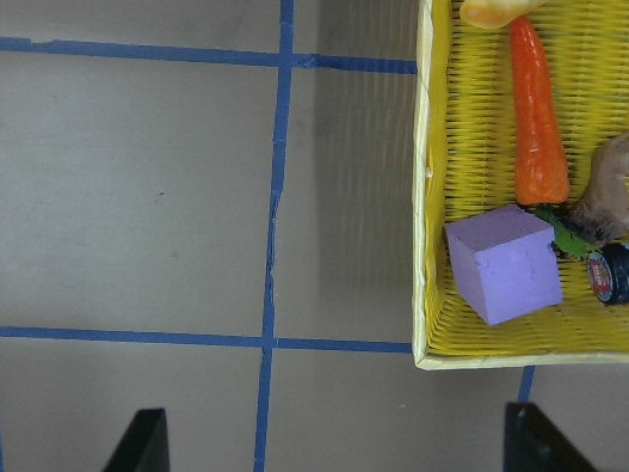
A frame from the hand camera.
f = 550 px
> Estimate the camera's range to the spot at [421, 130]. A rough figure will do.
36 centimeters
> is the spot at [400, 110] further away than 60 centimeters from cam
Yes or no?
no
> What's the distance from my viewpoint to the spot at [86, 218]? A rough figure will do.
44 centimeters
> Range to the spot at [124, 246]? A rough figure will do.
44 centimeters
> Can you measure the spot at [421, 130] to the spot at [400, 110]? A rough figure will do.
7 centimeters
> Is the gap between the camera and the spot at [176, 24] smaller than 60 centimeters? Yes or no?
yes
